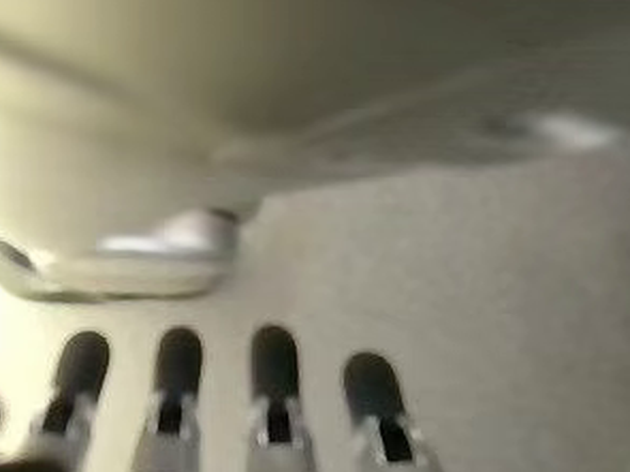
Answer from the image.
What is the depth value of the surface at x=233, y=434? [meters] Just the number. 0.500
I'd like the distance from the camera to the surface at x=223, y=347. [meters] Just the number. 0.500
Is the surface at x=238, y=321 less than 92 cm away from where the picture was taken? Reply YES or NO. YES
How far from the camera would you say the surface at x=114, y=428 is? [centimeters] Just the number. 48.7
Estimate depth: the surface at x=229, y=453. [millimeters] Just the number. 499
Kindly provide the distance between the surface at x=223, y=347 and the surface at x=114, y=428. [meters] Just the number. 0.113
